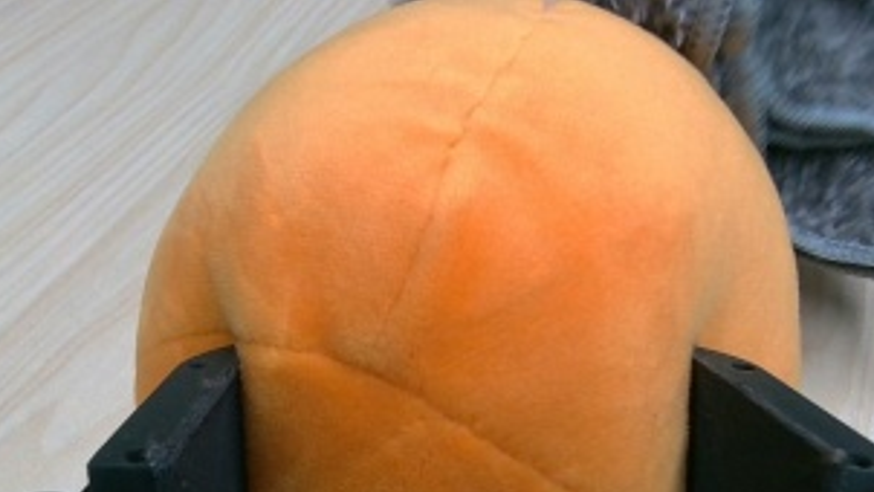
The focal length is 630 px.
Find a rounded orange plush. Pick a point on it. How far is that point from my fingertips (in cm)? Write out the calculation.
Where the fingertips would meet: at (462, 380), depth: about 11.2 cm
Rounded orange plush: at (476, 230), depth: about 7.7 cm
Ahead = object depth - fingertip depth = 7.7 - 11.2 = -3.5 cm
Right of the fingertips: about -0.2 cm
Down from the fingertips: about -2.1 cm
Total distance = sqrt(ahead^2 + right^2 + down^2) = sqrt((-3.5)^2 + (-0.2)^2 + (-2.1)^2) = 4.1 cm
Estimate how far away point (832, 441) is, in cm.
6.6
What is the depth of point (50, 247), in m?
0.209
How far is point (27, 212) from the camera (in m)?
0.219
